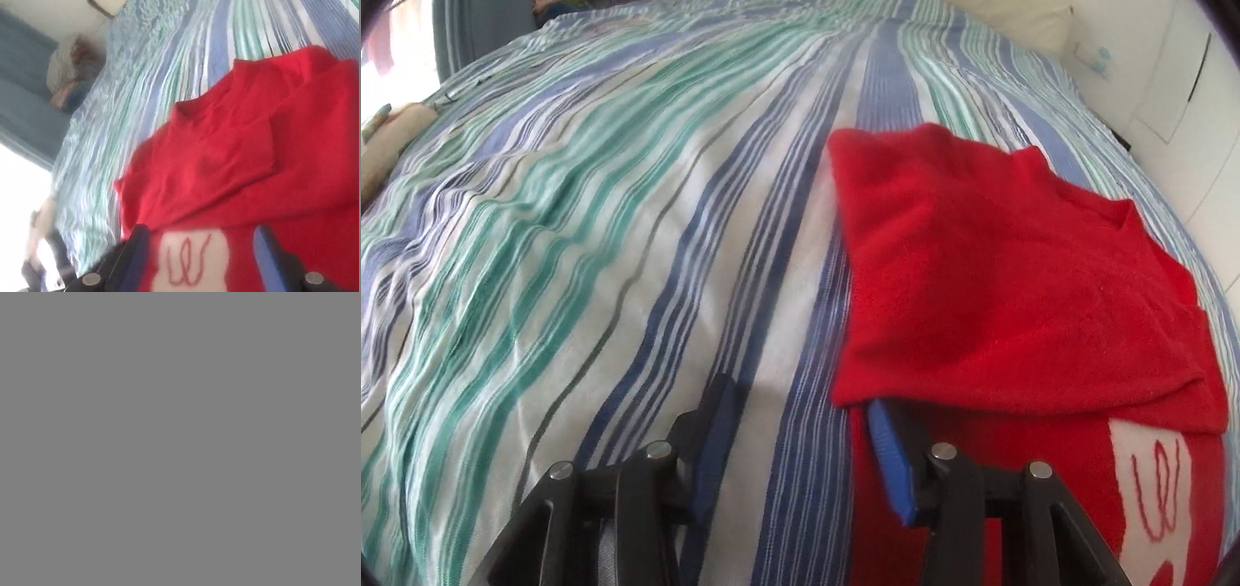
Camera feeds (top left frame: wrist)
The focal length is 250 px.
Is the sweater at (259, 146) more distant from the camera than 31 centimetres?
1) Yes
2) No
2) No
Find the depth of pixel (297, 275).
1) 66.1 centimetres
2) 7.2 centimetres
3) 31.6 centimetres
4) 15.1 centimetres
2) 7.2 centimetres
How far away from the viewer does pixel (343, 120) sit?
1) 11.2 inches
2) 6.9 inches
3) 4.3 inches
2) 6.9 inches
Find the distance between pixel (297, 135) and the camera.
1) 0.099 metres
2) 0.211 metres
2) 0.211 metres
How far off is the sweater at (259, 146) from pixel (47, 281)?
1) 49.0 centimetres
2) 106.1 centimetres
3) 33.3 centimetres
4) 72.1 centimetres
4) 72.1 centimetres
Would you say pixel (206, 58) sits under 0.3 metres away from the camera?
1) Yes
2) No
2) No
